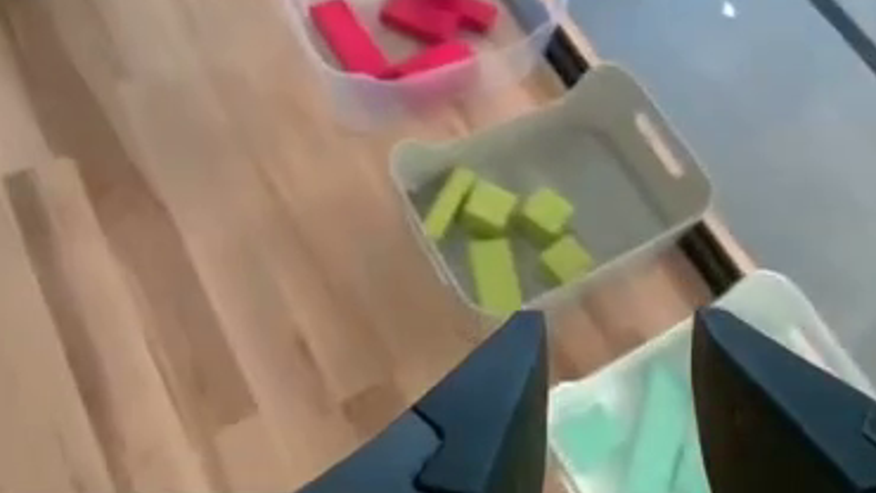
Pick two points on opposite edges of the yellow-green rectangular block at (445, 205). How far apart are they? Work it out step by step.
Physical size ≈ 5.7 cm
Edges: (429, 235), (467, 169)
Apparent size = sqrt((467 - 429)^2 + (235 - 169)^2) = 76 px
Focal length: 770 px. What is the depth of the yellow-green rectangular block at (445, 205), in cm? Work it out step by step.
Depth = focal length * physical size / apparent size = 770 * 5.7 / 76 = 57.8 cm
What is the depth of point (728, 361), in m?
0.087
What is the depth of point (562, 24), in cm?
68.4
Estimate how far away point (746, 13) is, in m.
2.029
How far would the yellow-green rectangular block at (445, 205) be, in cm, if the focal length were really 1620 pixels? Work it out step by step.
Depth = focal length * physical size / apparent size = 1620 * 5.7 / 76 = 121.5 cm
